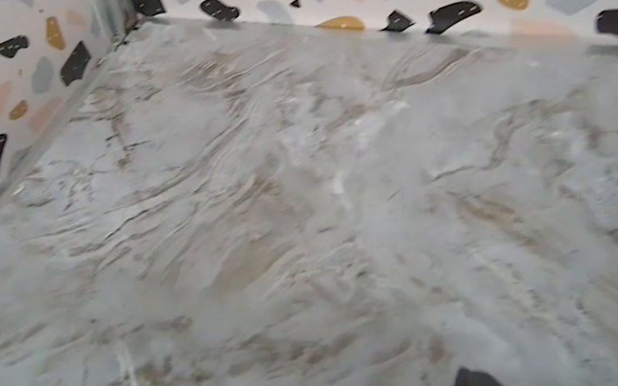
- What's the depth of the point at (244,292) in this frame? Round it.
- 14 in
- Give me the direct distance from the point at (86,276) to the point at (244,292). Round it.
- 4 in
- closer to camera: the point at (333,6) or the point at (539,108)?
- the point at (539,108)
